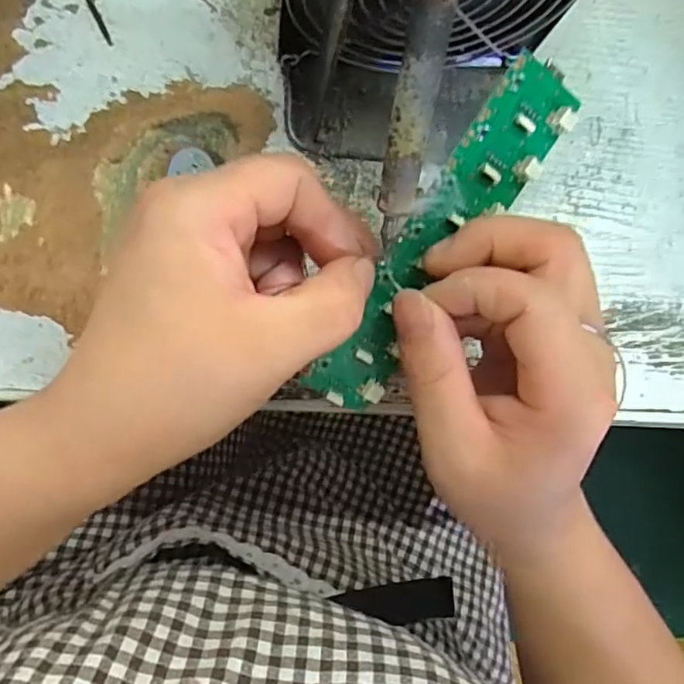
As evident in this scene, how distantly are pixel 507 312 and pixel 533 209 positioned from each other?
0.408 ft

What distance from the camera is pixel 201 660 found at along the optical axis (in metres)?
0.218

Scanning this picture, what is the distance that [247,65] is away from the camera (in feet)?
0.911

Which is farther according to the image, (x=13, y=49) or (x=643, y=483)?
(x=643, y=483)

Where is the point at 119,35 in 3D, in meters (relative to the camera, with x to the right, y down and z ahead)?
(-0.100, -0.138, 0.270)

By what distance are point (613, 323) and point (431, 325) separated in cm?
13.9

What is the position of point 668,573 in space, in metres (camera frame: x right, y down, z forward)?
(0.610, 0.433, 1.118)

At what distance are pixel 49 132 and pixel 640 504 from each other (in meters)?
1.183

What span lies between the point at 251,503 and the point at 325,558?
0.245ft

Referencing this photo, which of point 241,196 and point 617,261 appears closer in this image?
point 241,196

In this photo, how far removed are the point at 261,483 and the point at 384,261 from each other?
0.870 feet

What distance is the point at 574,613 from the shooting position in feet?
0.794

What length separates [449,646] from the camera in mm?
380

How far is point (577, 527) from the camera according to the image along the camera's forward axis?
0.232 metres

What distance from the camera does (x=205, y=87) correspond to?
274 millimetres

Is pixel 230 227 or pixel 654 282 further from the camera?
pixel 654 282

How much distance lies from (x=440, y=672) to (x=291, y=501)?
0.209 meters

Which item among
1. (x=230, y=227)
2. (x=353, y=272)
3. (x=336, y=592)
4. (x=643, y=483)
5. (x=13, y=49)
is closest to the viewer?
(x=230, y=227)

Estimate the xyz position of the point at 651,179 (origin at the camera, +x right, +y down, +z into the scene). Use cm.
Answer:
(15.6, -8.1, 30.1)

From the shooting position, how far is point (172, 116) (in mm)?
272

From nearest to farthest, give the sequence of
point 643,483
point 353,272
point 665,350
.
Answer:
point 353,272, point 665,350, point 643,483

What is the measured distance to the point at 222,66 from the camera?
276mm

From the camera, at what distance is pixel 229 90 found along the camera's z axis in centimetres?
27.6
